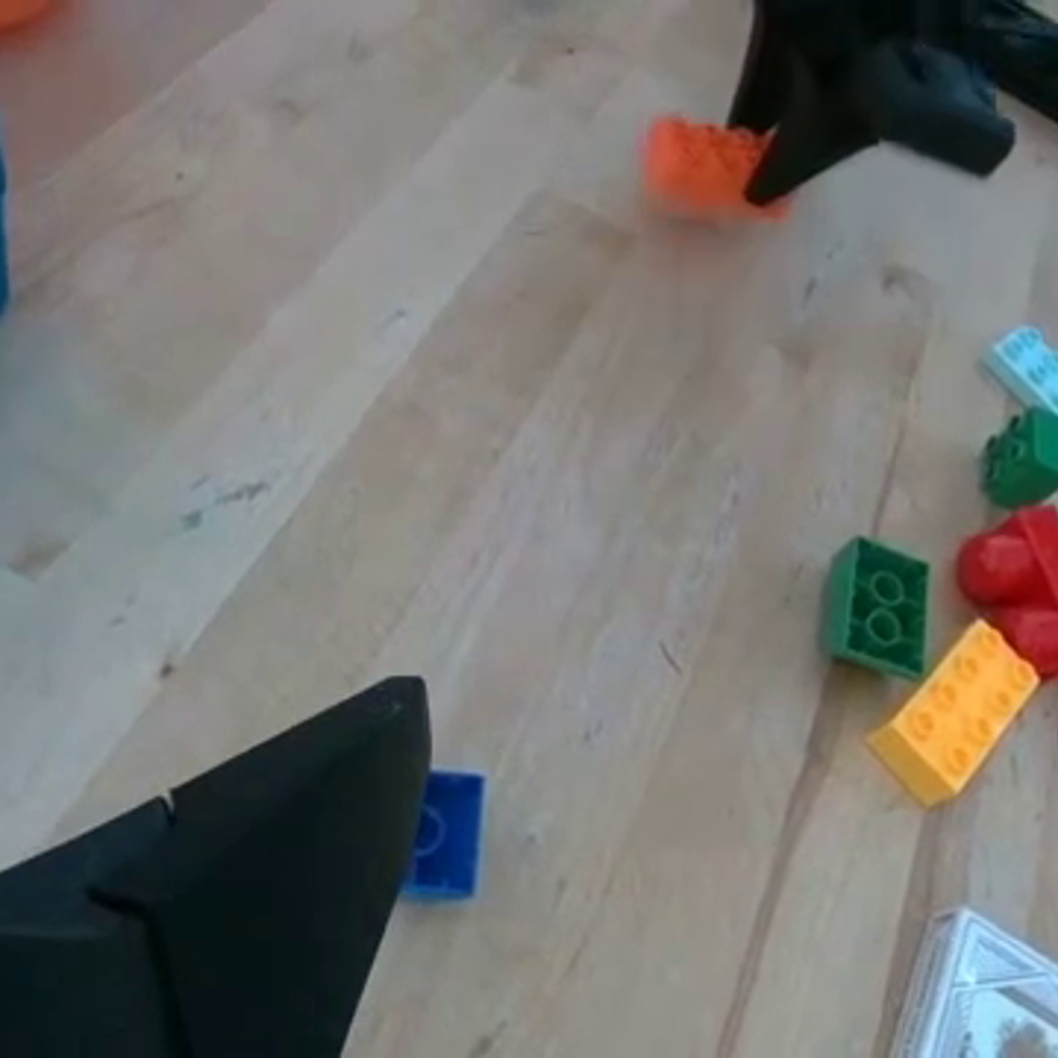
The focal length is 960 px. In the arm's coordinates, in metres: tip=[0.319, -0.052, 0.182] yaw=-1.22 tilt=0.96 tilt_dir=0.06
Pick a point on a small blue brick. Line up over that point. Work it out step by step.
Small blue brick: pixel (445, 877)
Where the gripper would land: (436, 945)
Error right in the picture ≈ -0.003 m
Error up in the picture ≈ 0.014 m
Picture right, in the arm's axes = (cos(yaw), sin(yaw)) = (cos(-1.22), sin(-1.22)) = (0.344, -0.939)
Picture up, in the arm's axes = (-sin(yaw), cos(yaw)) = (0.939, 0.344)
Move = error right · picture right + error up · picture up = -0.003 · (0.344, -0.939) + 0.014 · (0.939, 0.344) = (0.012, 0.008) m
New position = tip + move = (0.319, -0.052) + (0.012, 0.008) = (0.331, -0.044) m
Length of the move = √(0.012² + 0.008²) = 0.014 m
Lined up already (within 0.02 m)? 0.014 < 0.02, so yes
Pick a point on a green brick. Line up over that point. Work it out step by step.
Green brick: pixel (883, 577)
Where the gripper would land: (436, 945)
Error right in the picture ≈ 0.140 m
Error up in the picture ≈ 0.126 m
Picture right, in the arm's axes = (cos(yaw), sin(yaw)) = (cos(-1.22), sin(-1.22)) = (0.344, -0.939)
Picture up, in the arm's axes = (-sin(yaw), cos(yaw)) = (0.939, 0.344)
Move = error right · picture right + error up · picture up = 0.140 · (0.344, -0.939) + 0.126 · (0.939, 0.344) = (0.166, -0.088) m
New position = tip + move = (0.319, -0.052) + (0.166, -0.088) = (0.485, -0.140) m
Length of the move = √(0.166² + (-0.088)²) = 0.188 m
Lined up already (within 0.02 m)? 0.188 ≥ 0.02, so no
